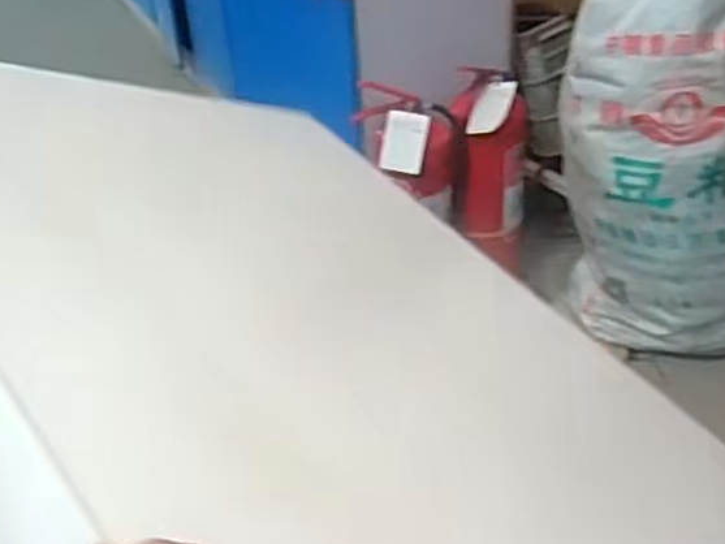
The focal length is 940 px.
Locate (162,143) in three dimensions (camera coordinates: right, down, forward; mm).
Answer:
(-207, -133, 974)

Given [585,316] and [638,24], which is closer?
[638,24]

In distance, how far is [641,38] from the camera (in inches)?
65.07

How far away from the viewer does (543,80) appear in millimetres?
2265

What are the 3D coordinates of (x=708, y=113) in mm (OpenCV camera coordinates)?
(621, -284, 1652)

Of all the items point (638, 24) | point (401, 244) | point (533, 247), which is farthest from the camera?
point (533, 247)

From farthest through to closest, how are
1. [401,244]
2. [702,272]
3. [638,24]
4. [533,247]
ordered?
1. [533,247]
2. [702,272]
3. [638,24]
4. [401,244]

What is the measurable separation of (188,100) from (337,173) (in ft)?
0.598

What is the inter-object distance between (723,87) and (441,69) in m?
0.573

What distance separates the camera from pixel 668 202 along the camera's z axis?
1.798m

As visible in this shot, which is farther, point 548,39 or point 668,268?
point 548,39

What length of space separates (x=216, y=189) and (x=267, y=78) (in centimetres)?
138.1

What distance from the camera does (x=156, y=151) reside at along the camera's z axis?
3.186 feet

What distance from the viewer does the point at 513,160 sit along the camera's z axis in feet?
6.714

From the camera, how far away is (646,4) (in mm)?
1615

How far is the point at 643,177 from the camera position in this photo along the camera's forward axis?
1764 mm

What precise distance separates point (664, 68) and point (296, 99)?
86.5 centimetres

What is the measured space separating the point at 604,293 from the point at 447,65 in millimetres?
601

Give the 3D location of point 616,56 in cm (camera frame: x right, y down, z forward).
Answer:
(46.7, -39.6, 169.7)

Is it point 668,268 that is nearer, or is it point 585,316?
point 668,268

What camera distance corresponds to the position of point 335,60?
1957 mm

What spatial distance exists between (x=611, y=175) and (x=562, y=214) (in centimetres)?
51.8

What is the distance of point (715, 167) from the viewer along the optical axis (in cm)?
171.8
